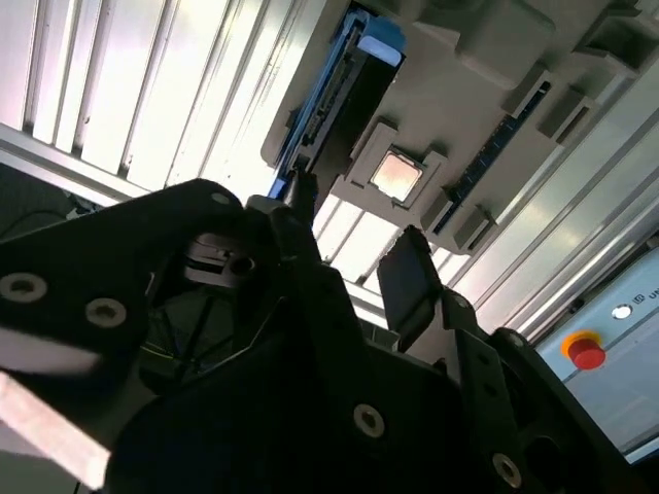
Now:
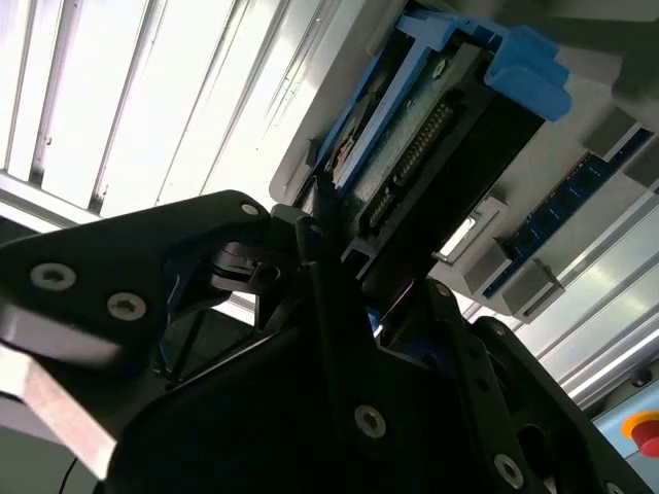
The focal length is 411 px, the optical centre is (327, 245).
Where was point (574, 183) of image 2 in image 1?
[497, 138]
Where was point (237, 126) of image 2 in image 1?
[233, 102]
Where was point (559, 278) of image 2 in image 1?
[499, 219]
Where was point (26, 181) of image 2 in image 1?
[69, 153]
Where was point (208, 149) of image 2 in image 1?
[211, 122]
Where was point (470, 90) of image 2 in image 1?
[354, 52]
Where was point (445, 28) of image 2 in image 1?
[352, 20]
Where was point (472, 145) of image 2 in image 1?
[360, 87]
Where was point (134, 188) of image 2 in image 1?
[153, 157]
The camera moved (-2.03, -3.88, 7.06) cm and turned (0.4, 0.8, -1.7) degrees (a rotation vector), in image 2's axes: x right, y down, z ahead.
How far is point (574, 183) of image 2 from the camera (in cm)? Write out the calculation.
Match in image 1: (497, 138)
Lens distortion: small
Without the rotation = (497, 138) rotated by (-0.4, -0.8, 1.7) degrees = (493, 147)
Disparity in x = 493 - 574 = -81 px
Pixels from centre = 493 - 327 = 166 px
Depth = (focal length * move right - pixels from centre * move ahead) / disparity = (411 * (-2.03) - 166 * 7.06) / (-81) = (-834.33 - 1171.96) / (-81) = -2006.29 / (-81) = 24.8 cm
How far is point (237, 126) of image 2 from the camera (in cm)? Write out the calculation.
Match in image 1: (233, 102)
Lens distortion: small
Without the rotation = (233, 102) rotated by (-0.4, -0.8, 1.7) degrees = (231, 102)
Disparity in y = 102 - 126 = -24 px
Pixels from centre = 102 - 245 = -143 px
Depth = (focal length * move down - pixels from centre * move ahead) / disparity = (411 * (-3.88) - (-143) * 7.06) / (-24) = (-1594.68 - (-1009.58)) / (-24) = -585.1 / (-24) = 24.4 cm
